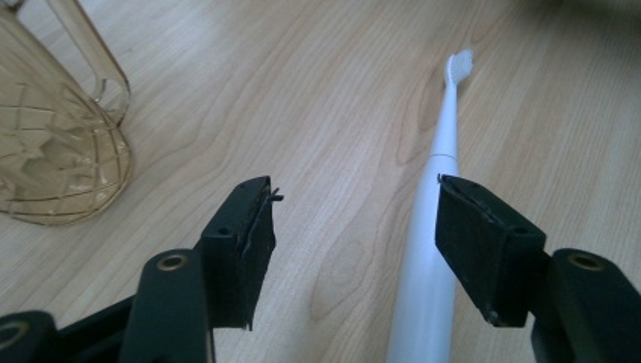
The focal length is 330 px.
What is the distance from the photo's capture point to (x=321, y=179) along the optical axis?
0.191 meters

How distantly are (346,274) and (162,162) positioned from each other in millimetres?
128

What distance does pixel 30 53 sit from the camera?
5.16 inches

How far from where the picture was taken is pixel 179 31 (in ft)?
0.814

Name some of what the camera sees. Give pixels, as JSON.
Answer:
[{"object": "smooth white toothbrush", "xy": [434, 250]}]

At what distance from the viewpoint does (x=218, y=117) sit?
21.2cm

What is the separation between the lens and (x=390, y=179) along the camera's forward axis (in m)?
0.189

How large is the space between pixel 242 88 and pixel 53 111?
10.8cm

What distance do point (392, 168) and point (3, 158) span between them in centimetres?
18.2

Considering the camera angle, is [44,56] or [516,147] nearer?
[44,56]

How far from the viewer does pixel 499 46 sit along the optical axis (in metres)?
0.232

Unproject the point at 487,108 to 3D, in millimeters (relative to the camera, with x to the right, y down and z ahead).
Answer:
(107, -47, 209)

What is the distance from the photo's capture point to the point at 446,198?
9.3 centimetres

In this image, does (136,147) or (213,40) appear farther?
(213,40)

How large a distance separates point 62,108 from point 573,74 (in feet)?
0.971

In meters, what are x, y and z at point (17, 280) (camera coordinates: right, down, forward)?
(-0.159, 0.052, 0.170)

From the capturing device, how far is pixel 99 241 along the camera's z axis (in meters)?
0.178

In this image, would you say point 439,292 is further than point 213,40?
No
